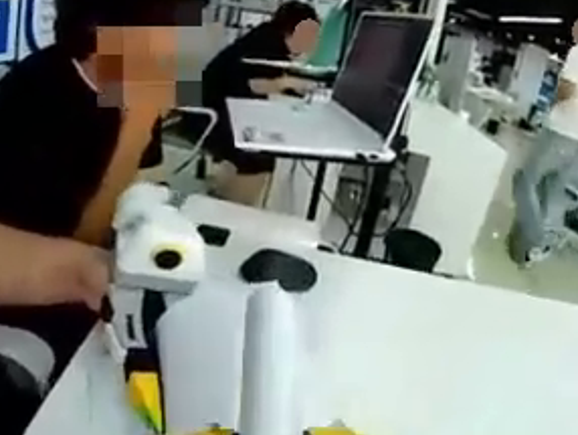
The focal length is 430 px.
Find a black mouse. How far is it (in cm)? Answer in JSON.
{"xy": [269, 264], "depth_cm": 56.2}
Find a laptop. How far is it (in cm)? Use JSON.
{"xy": [354, 126], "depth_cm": 78.0}
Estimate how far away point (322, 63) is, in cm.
149.1
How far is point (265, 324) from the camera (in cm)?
12.9
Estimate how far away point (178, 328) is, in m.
0.34
